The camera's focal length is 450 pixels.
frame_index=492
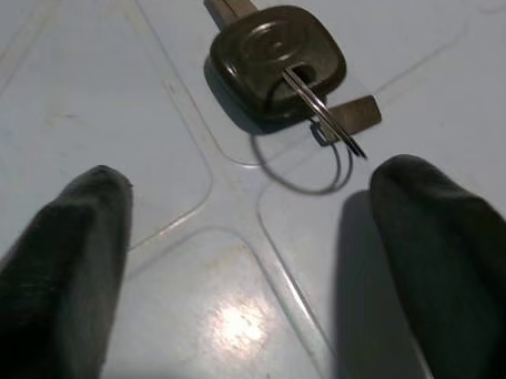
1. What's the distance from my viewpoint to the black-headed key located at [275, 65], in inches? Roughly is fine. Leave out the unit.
4
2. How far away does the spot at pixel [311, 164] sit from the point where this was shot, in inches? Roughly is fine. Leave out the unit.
5
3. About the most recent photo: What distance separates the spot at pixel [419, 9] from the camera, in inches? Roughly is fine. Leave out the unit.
6
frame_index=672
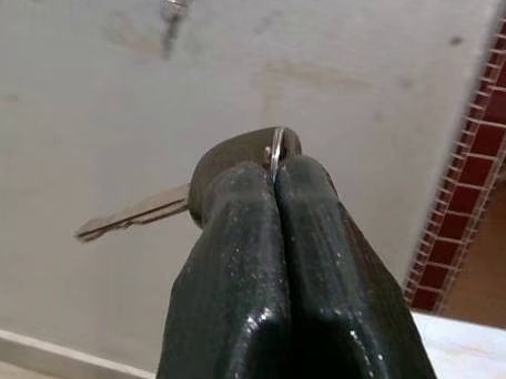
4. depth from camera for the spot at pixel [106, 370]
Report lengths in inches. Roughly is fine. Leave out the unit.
39
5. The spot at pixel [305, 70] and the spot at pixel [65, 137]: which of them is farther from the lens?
spot at pixel [65, 137]
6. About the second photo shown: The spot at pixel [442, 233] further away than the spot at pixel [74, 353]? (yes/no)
No.
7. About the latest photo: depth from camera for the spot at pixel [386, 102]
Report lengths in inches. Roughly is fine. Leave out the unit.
27
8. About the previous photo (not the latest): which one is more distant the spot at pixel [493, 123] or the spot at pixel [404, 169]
spot at pixel [493, 123]
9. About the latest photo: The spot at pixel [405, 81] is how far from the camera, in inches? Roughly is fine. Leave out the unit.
26
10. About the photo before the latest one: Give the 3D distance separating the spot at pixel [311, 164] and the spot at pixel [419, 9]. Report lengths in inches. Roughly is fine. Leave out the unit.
3
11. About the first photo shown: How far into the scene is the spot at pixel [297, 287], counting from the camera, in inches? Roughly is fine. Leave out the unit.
4
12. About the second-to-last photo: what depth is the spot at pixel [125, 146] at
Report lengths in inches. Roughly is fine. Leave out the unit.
4
